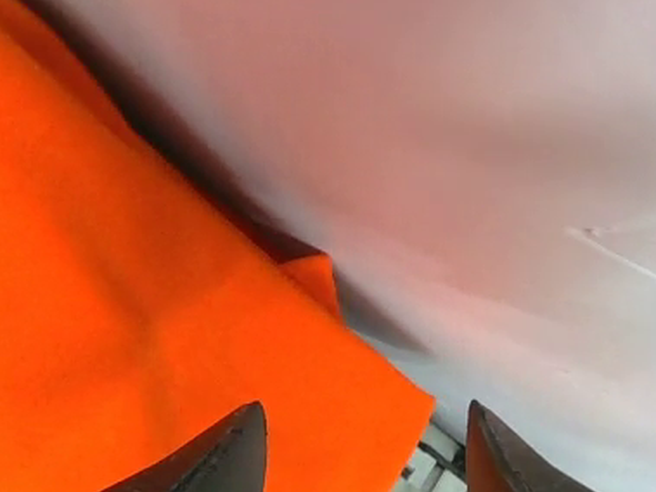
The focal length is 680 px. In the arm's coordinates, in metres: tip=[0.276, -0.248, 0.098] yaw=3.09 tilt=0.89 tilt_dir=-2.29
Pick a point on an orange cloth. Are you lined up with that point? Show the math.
Orange cloth: pixel (45, 316)
Going straight down, the gripper lands at: (267, 378)
Gap right in the picture ≈ -0.053 m
Gap up in the picture ≈ 0.023 m
Picture right, in the arm's axes = (cos(yaw), sin(yaw)) = (cos(3.09), sin(3.09)) = (-0.999, 0.052)
Picture up, in the arm's axes = (-sin(yaw), cos(yaw)) = (-0.052, -0.999)
Move = gap right × picture right + gap up × picture up = -0.053 × (-0.999, 0.052) + 0.023 × (-0.052, -0.999) = (0.052, -0.026) m
Target = tip + move = (0.276, -0.248) + (0.052, -0.026) = (0.328, -0.274) m
Distance to move = √(0.052² + (-0.026)²) = 0.058 m
Lined up (within 0.02 m)? 0.058 ≥ 0.02, so no
